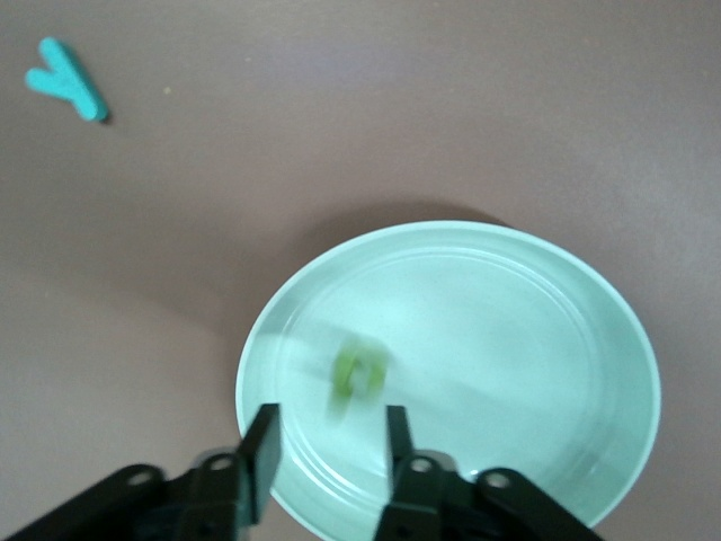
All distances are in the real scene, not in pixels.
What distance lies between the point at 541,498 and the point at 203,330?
184 millimetres

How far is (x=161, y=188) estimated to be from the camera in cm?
20.9

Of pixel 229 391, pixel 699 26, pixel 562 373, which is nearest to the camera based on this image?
pixel 699 26

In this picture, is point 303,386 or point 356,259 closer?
point 356,259

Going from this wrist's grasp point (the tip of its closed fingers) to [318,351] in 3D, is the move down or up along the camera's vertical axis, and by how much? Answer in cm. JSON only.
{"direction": "up", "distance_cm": 2.0}

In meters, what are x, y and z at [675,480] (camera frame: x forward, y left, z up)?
(0.237, -0.171, -0.115)

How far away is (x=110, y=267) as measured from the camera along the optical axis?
0.22 meters

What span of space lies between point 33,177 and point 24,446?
17.3cm

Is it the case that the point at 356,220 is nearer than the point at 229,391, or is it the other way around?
the point at 356,220

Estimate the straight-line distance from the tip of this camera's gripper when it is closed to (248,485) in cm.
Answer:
4.8

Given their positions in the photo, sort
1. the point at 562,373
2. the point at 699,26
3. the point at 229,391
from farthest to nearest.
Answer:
1. the point at 229,391
2. the point at 562,373
3. the point at 699,26

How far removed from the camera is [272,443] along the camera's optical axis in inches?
5.86

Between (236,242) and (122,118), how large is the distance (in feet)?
0.25

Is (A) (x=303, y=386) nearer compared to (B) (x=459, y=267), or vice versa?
(B) (x=459, y=267)

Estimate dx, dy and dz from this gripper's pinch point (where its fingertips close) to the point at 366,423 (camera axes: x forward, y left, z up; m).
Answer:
(0.072, -0.013, -0.022)

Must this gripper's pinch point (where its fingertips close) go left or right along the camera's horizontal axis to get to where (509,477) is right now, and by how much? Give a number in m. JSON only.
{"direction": "right", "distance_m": 0.047}

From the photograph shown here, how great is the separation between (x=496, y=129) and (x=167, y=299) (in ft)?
0.60

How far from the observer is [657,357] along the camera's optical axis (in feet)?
0.71

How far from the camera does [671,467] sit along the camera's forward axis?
0.23 metres

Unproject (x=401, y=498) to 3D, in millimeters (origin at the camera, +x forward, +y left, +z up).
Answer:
(100, -9, -52)

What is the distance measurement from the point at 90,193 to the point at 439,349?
7.44 inches

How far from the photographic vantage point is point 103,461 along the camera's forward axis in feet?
0.88

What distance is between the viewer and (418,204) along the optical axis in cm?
20.1

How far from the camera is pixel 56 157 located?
0.21m

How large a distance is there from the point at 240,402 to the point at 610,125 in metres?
0.21

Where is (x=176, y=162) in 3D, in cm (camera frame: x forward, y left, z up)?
(20.4, 8.8, 5.1)

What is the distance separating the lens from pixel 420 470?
114 millimetres
